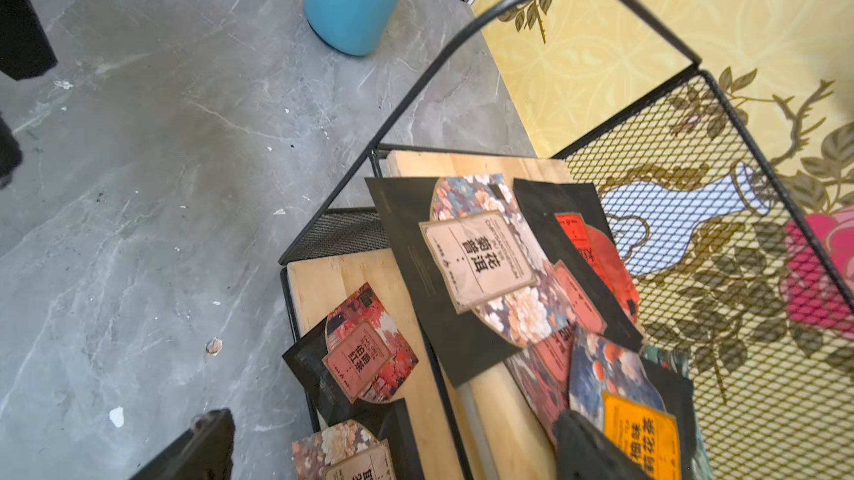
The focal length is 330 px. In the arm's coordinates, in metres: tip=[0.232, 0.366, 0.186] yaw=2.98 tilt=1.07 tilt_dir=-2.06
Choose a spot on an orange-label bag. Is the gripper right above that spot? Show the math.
Orange-label bag: at (639, 433)
Going straight down, the gripper lands at: (257, 434)
Offset right in the image ≈ 0.131 m
Offset up in the image ≈ 0.002 m
Image right, in the arm's axes = (cos(yaw), sin(yaw)) = (cos(2.98), sin(2.98)) = (-0.987, 0.161)
Image up, in the arm's axes = (-sin(yaw), cos(yaw)) = (-0.161, -0.987)
Move = offset right × image right + offset up × image up = 0.131 × (-0.987, 0.161) + 0.002 × (-0.161, -0.987) = (-0.130, 0.019) m
Goal = tip + move = (0.232, 0.366) + (-0.130, 0.019) = (0.102, 0.385) m
Distance to move = √((-0.130)² + 0.019²) = 0.131 m
Lined up (within 0.02 m)? 0.131 ≥ 0.02, so no
